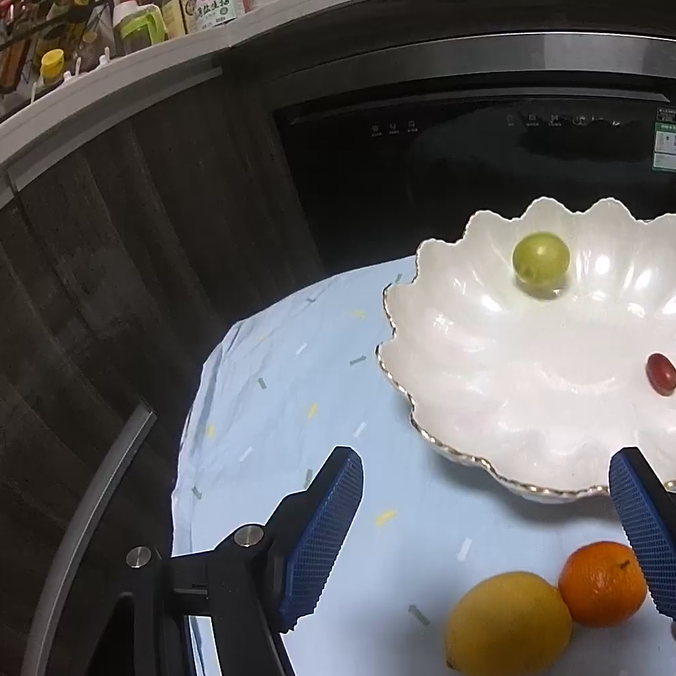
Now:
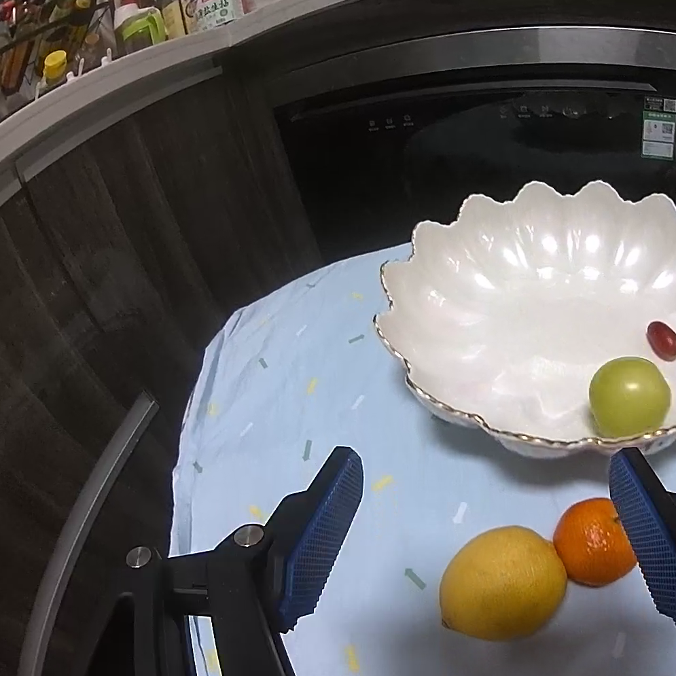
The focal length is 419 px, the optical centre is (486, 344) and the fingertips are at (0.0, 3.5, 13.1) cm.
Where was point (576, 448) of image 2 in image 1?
[585, 495]
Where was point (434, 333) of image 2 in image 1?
[438, 358]
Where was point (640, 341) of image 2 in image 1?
[641, 373]
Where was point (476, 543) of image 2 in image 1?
[481, 588]
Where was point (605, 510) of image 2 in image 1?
[611, 556]
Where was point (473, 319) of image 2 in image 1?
[479, 344]
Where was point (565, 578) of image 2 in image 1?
[570, 621]
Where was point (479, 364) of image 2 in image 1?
[484, 393]
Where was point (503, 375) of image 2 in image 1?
[508, 404]
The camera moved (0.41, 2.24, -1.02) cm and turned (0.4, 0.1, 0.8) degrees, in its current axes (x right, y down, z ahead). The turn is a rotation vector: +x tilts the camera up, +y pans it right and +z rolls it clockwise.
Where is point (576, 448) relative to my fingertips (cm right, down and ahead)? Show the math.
In image 1: (585, 495)
Lens distortion: too large to triangulate
Depth ≈ 19.6 cm
Right of the camera ≈ 4.4 cm
Down from the camera ≈ 5.0 cm
Offset = (right, down, depth) − fingertips = (4.4, 5.0, 19.6) − (0.0, 3.5, 13.1) = (4.4, 1.5, 6.5) cm
Would the fingertips close on that exact spot? no
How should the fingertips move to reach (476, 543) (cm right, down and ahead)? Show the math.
In image 1: (481, 588)
Lens distortion: too large to triangulate
Depth ≈ 17.9 cm
Right of the camera ≈ -0.5 cm
Down from the camera ≈ 9.2 cm
Offset = (right, down, depth) − fingertips = (-0.5, 9.2, 17.9) − (0.0, 3.5, 13.1) = (-0.5, 5.7, 4.8) cm
Would the fingertips close on that exact spot? no
